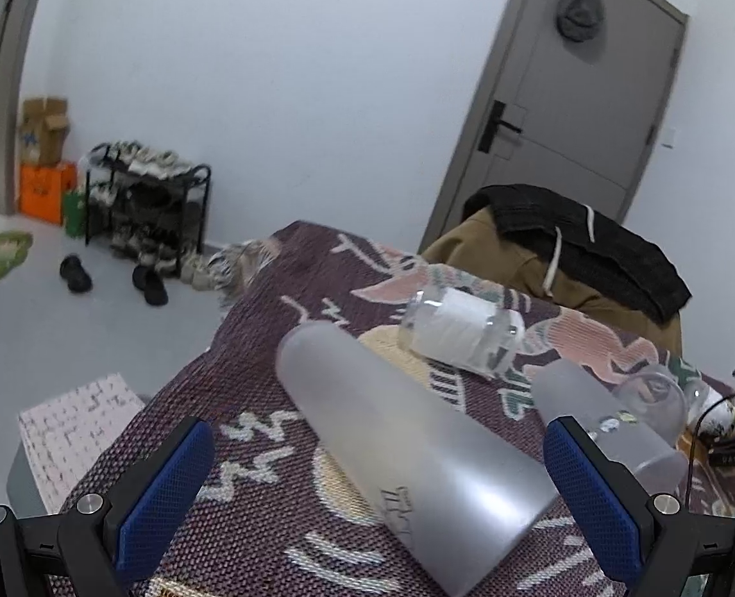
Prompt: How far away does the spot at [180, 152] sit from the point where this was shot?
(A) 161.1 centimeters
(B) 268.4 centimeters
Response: (A)

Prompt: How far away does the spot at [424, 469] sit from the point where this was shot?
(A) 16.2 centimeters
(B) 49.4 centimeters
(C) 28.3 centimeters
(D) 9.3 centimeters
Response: (A)

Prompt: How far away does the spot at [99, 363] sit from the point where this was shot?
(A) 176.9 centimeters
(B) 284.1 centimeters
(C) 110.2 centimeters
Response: (C)

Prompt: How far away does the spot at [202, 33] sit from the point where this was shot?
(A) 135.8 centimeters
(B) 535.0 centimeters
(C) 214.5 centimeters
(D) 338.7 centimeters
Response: (A)

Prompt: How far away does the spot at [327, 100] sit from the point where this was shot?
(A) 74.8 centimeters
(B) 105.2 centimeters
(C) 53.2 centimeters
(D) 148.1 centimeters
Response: (D)

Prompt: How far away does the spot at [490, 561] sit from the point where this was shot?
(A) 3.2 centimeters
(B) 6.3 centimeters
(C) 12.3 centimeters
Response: (C)

